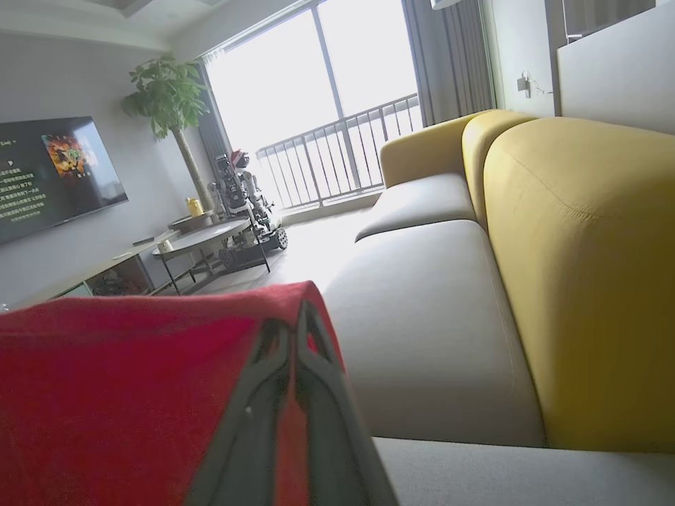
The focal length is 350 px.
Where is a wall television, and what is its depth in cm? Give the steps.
Position in the image: (22, 176)
Edges: (2, 123), (41, 230)
Size in pixels = √((41 − 2)² + (230 − 123)²) = 114 px
Actual size ≈ 74.3 cm
Distance = focal length × actual size ÷ size in pixels = 350 × 74.3 ÷ 114 = 228.1 cm
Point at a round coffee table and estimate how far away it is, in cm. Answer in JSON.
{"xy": [204, 242], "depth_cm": 245.1}
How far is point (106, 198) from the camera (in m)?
2.827
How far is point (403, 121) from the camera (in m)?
3.449
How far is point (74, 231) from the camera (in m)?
2.620
